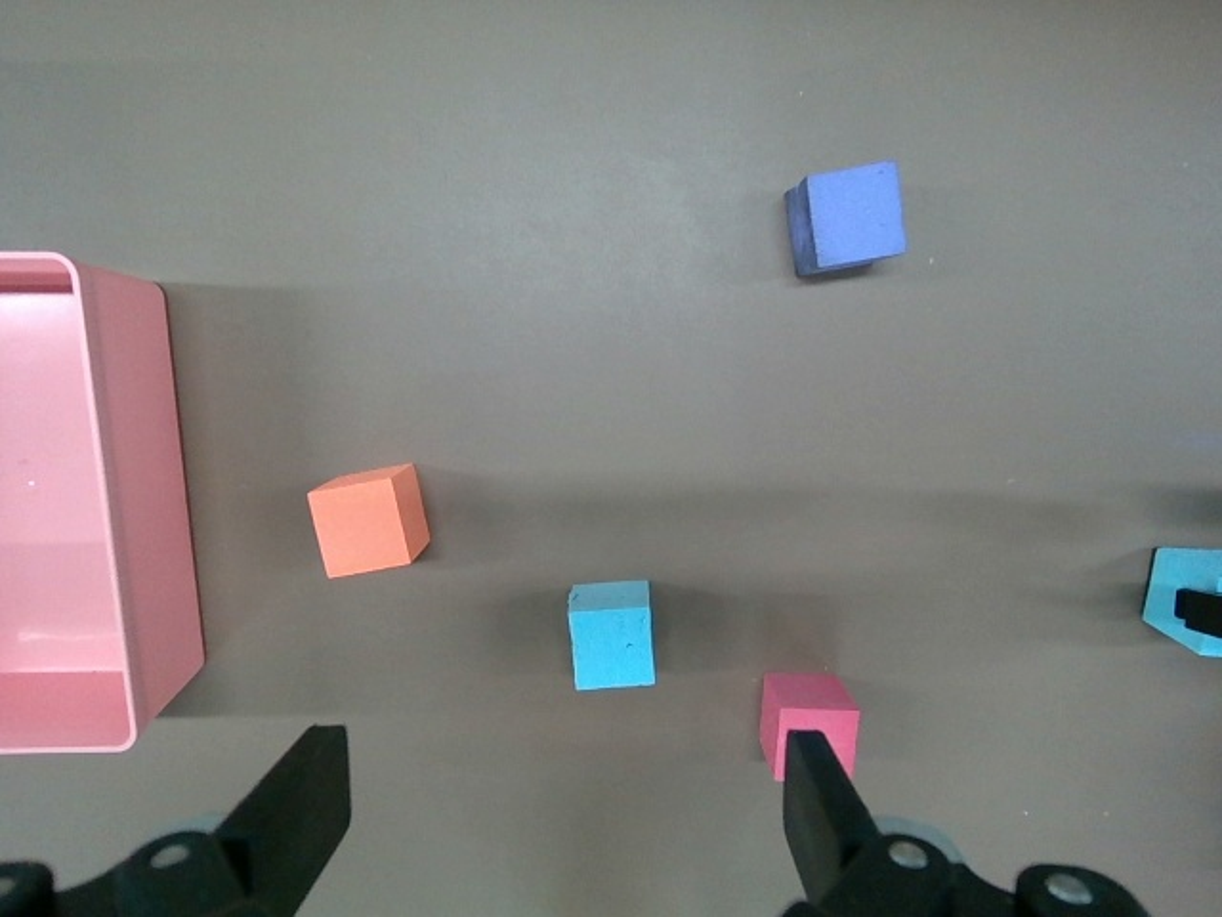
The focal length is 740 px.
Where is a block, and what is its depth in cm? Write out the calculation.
Pixel: (371, 526)
Endpoints: (315, 532), (423, 510)
Size in pixels = √((423 − 315)² + (532 − 510)²) = 110 px
Actual size ≈ 7.7 cm
Depth = focal length × actual size ÷ size in pixels = 740 × 7.7 ÷ 110 = 51.8 cm
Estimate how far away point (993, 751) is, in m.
0.607
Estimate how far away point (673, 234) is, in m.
0.534
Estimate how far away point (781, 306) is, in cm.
54.3
